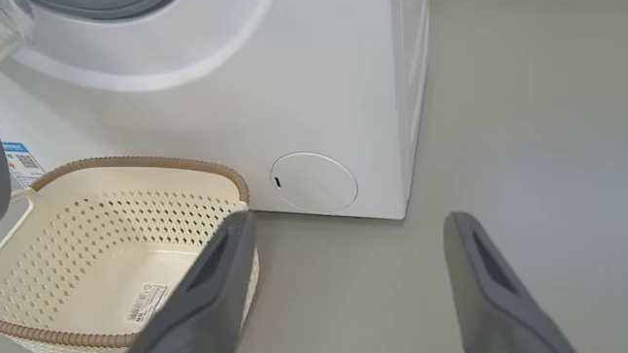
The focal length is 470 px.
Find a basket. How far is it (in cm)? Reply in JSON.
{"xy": [69, 286], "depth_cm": 58.1}
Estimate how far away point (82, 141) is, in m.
0.597
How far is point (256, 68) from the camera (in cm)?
46.6
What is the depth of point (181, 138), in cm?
55.5
